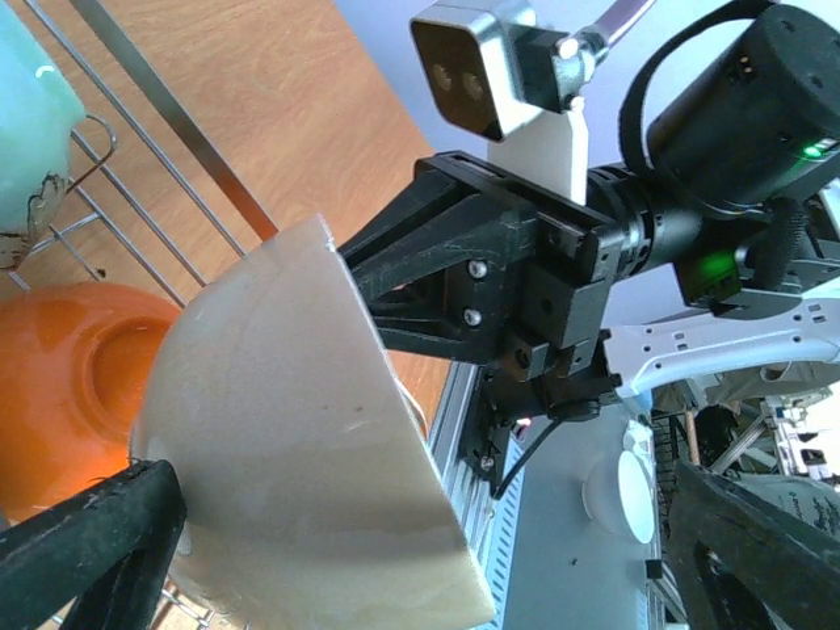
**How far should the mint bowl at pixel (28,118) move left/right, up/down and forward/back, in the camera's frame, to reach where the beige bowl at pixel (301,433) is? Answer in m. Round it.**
0.12 metres right, then 0.09 metres down, then 0.09 metres back.

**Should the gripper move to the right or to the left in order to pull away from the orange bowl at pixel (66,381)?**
Right.

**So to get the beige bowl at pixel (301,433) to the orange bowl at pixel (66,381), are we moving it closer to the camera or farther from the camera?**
Farther.

